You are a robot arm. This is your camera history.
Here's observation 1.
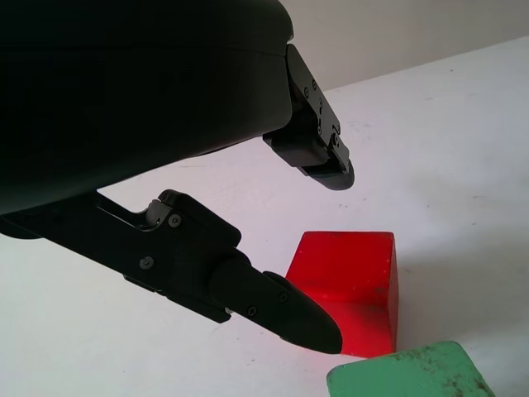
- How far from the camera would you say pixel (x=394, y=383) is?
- 106 millimetres.
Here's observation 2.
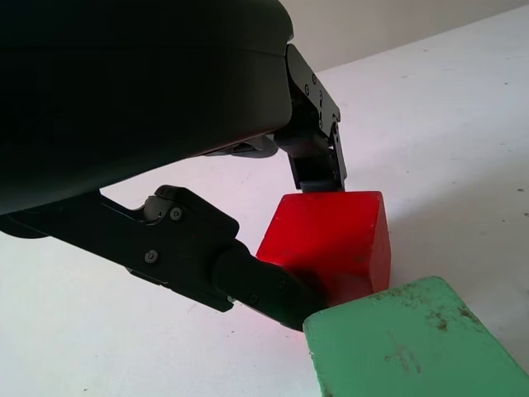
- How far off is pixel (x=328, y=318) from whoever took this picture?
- 103 millimetres.
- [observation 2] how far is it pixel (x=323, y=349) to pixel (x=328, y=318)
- 11 millimetres.
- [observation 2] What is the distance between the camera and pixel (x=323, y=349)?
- 95 millimetres.
